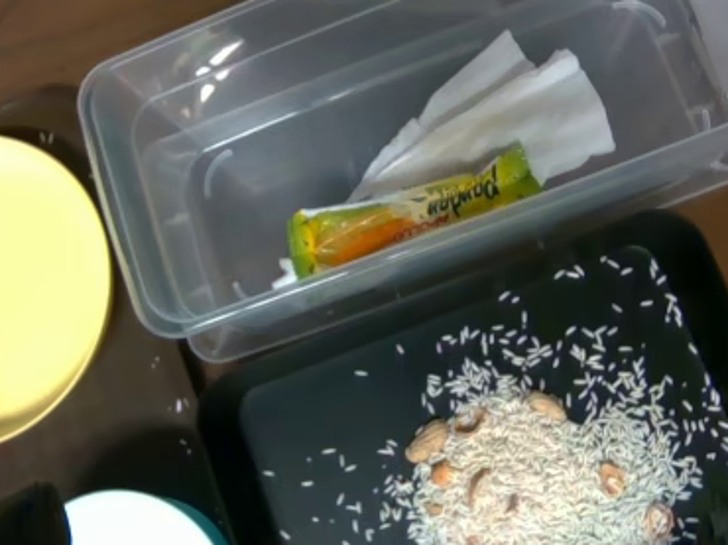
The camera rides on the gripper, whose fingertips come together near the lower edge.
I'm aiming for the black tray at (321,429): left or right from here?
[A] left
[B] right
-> A
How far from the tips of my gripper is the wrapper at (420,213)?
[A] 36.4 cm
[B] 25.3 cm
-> B
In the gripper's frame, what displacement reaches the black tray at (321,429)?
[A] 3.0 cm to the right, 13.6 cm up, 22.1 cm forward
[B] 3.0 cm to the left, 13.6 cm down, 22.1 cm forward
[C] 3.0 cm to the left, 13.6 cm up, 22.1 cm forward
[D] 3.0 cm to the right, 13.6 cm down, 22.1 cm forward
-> B
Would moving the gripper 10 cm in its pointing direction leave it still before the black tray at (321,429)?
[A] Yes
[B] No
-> A
